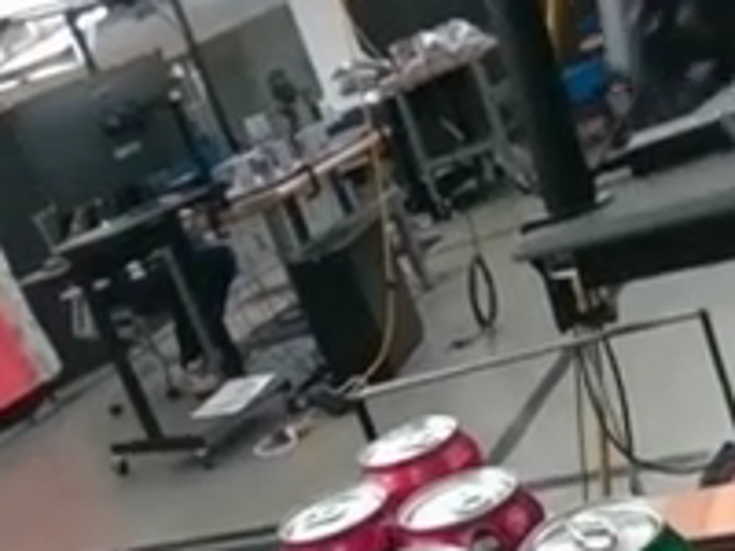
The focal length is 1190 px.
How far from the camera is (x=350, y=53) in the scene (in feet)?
18.27

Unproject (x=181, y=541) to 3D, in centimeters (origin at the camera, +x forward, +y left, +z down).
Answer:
(373.0, 60.2, 85.5)

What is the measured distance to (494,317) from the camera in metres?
4.67

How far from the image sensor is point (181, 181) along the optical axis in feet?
14.54

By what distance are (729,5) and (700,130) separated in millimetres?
852

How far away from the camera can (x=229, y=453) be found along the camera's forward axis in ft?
14.64

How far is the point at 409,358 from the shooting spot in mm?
4649

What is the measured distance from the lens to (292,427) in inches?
176.83

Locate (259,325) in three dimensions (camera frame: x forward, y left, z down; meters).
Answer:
(5.116, 0.478, 0.218)

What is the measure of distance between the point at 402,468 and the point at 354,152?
441.4cm

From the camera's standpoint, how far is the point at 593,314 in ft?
3.87

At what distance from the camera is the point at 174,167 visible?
14.509 feet

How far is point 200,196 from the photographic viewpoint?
4.38 meters

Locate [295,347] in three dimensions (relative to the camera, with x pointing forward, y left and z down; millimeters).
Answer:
(4881, 305, 298)
